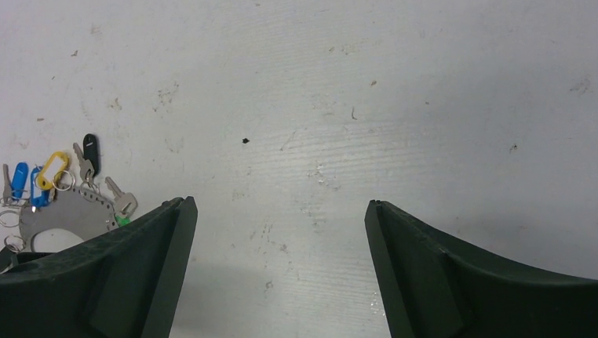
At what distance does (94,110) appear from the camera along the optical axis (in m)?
0.367

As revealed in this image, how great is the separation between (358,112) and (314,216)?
0.295ft

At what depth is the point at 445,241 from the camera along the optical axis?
0.314ft

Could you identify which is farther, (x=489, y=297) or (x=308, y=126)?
(x=308, y=126)

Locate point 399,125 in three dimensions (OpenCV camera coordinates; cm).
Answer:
(7.5, -3.3, 25.8)

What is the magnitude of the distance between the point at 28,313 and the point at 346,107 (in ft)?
0.803

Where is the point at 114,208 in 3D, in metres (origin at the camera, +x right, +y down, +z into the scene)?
(-0.193, 0.042, 0.348)

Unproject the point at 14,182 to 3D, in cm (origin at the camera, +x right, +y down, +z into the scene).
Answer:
(-35.3, 1.7, 40.5)

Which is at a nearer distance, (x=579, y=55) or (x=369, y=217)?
(x=369, y=217)

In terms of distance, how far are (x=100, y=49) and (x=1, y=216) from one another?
0.249 metres

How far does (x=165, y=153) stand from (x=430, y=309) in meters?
0.297

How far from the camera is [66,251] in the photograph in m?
0.083

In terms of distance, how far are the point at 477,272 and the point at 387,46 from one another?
22.9cm

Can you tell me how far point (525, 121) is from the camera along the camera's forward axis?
23.1cm

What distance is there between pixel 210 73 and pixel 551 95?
0.269 metres

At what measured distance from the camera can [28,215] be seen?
1.295 feet

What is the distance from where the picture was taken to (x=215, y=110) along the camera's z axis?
313mm

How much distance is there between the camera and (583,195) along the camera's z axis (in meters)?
0.219

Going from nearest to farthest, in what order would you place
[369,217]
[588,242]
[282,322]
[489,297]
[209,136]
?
[489,297] < [369,217] < [588,242] < [282,322] < [209,136]

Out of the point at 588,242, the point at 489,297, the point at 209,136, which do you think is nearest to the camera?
the point at 489,297

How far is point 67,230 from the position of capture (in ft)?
1.216

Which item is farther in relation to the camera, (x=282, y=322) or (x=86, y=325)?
(x=282, y=322)

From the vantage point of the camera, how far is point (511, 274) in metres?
0.067
